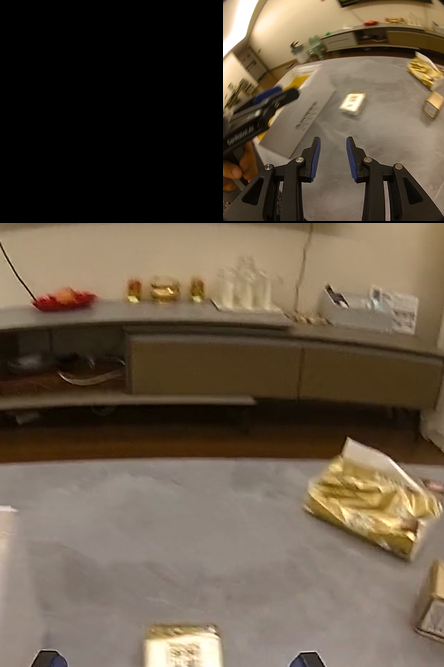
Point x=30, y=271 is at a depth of 1.59 meters.
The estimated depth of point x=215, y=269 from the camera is 1.70 meters.
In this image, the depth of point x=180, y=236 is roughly 1.63 meters.
